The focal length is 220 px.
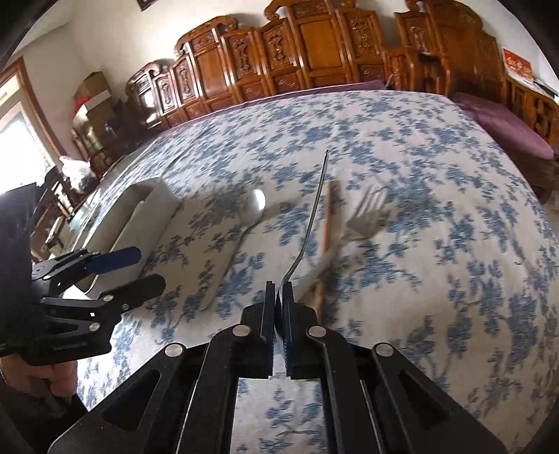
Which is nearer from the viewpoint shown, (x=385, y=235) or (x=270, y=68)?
(x=385, y=235)

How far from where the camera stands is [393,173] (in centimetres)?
22.4

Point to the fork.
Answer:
(363, 220)

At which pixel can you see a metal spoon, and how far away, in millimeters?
(314, 210), 222 millimeters

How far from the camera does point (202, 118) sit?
3.825 ft

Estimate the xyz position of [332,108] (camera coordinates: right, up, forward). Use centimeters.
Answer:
(11.9, 28.3, 40.7)

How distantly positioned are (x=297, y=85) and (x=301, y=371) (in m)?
1.30

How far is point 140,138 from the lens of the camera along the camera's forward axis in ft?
5.12

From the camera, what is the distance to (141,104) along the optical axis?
1.34 metres

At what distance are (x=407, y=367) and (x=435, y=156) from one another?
28.7cm

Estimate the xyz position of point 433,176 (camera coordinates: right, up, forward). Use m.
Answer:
(0.188, 0.072, 0.204)

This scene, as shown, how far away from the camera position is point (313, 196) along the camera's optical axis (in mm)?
236

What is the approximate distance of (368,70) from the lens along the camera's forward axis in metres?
0.81

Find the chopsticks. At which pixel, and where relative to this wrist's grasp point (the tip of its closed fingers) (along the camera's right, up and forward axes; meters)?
(328, 231), offset (0.046, 0.041, 0.070)

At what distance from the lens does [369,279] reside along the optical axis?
0.16 metres

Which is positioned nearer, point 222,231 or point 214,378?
point 214,378

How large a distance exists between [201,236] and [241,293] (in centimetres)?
10.2

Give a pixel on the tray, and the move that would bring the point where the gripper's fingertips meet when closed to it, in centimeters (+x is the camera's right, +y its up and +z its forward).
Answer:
[153,206], offset (-17.4, 7.7, 13.2)

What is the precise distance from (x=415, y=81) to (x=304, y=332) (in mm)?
737

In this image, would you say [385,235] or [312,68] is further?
[312,68]

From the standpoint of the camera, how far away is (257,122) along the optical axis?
454mm
